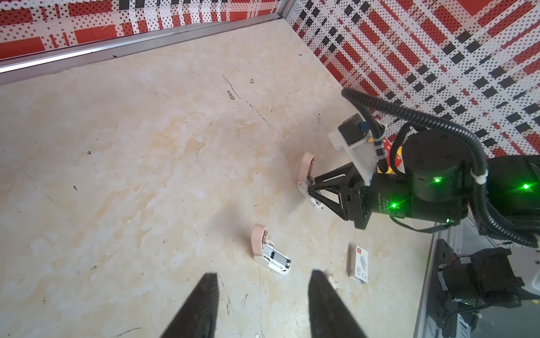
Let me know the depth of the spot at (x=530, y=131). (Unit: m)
0.57 m.
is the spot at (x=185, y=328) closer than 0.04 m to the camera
No.
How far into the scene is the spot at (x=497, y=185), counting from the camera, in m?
0.26 m.
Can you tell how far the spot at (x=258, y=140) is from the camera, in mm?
463 mm.
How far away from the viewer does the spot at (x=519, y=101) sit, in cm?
55 cm.
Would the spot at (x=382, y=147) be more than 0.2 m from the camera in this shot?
Yes.
